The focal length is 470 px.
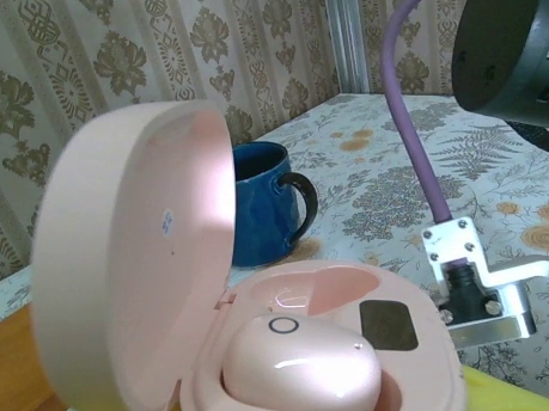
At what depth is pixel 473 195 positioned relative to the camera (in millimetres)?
435

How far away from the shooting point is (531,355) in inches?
10.17

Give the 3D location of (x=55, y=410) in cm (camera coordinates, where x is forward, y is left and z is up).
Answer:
(30.6, 13.9, -13.1)

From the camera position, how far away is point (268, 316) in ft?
0.253

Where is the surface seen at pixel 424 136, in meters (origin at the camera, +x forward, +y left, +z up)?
(0.591, -0.194, 0.089)

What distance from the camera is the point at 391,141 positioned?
1.962 feet

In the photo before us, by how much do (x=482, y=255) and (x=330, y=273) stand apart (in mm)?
96

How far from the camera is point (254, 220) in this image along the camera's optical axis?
386mm

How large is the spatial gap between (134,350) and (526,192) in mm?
432

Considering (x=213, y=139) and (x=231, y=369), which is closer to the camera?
(x=231, y=369)

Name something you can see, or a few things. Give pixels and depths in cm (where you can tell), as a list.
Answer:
- lid (130,252)
- open pink charging case (424,408): 6.3 cm
- blue mug (258,203): 37.9 cm

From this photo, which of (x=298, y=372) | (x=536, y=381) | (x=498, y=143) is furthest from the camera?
(x=498, y=143)

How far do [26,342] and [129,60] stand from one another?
13.87 inches

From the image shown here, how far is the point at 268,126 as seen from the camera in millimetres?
763

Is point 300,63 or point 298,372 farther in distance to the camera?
point 300,63

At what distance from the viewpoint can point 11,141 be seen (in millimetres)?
502

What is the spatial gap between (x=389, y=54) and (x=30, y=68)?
43.1cm

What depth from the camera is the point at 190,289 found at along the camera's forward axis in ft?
0.347
